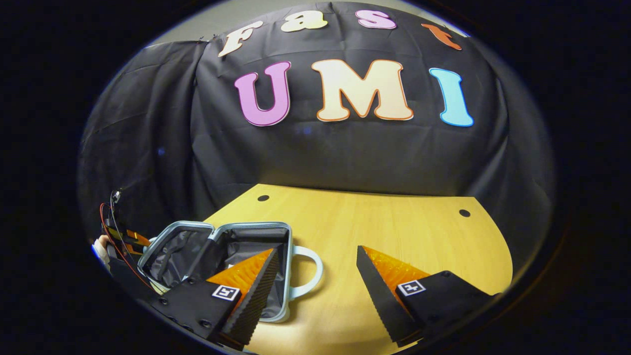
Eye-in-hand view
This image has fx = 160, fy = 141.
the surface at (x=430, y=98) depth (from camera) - 43.3 cm.
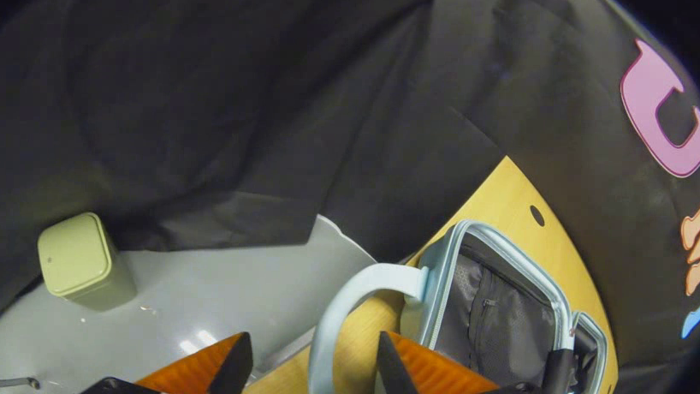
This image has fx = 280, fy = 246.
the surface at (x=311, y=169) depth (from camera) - 73.0 cm.
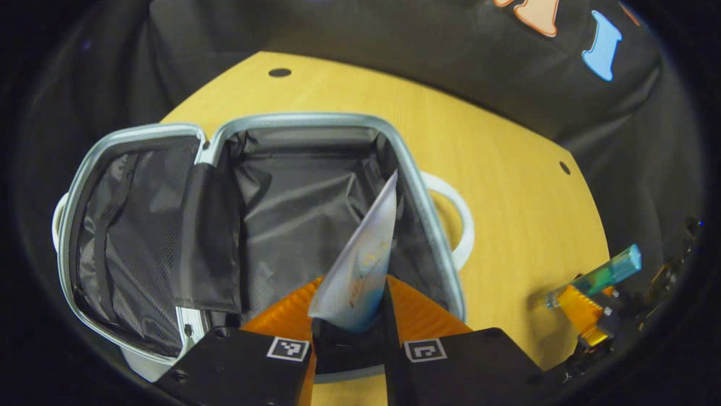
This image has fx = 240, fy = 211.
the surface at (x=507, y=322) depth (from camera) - 24.0 cm.
